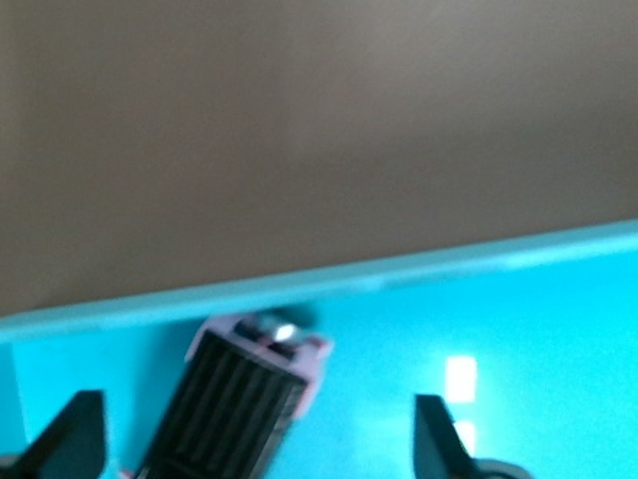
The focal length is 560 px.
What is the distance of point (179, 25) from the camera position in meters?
0.240

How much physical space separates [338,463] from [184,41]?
0.198 m

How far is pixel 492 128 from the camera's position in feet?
0.787

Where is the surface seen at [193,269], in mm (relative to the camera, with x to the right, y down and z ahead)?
(-56, 13, 250)

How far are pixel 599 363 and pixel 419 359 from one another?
0.076 m

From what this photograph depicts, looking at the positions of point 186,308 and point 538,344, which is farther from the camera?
point 538,344

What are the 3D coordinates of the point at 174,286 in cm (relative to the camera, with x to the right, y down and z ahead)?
(-6.5, 2.1, 25.1)

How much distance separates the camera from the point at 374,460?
0.252 m

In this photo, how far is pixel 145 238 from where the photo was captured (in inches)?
9.81

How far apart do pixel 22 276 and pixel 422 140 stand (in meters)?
0.190

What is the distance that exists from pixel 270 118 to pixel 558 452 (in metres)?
0.190

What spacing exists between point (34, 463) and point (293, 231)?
5.80 inches

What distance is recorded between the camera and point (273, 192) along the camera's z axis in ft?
0.806

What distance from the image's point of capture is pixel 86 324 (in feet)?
0.502

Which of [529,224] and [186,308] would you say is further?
[529,224]

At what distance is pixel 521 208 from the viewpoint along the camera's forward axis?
24.3 cm

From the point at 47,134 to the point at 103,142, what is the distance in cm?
2.7

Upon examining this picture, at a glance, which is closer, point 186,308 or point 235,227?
point 186,308

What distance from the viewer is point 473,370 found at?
247mm

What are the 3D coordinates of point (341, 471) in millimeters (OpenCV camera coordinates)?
(10, 101, 252)

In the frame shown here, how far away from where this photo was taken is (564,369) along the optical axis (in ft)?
0.806
